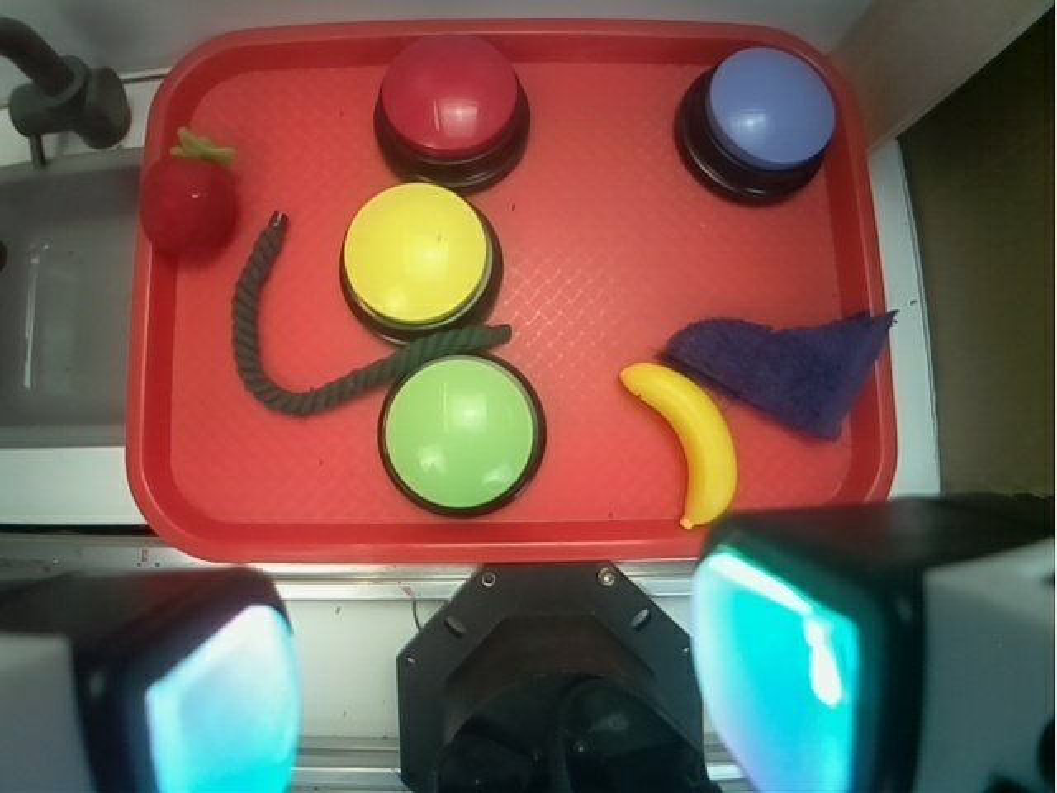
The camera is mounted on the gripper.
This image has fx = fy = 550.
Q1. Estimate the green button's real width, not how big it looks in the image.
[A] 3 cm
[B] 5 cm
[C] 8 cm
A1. [C] 8 cm

